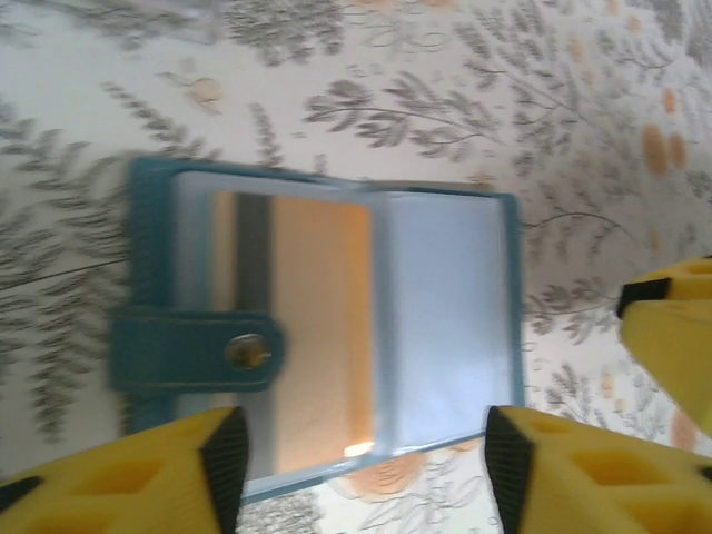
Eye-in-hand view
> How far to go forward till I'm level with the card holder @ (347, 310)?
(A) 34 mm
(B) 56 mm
(B) 56 mm
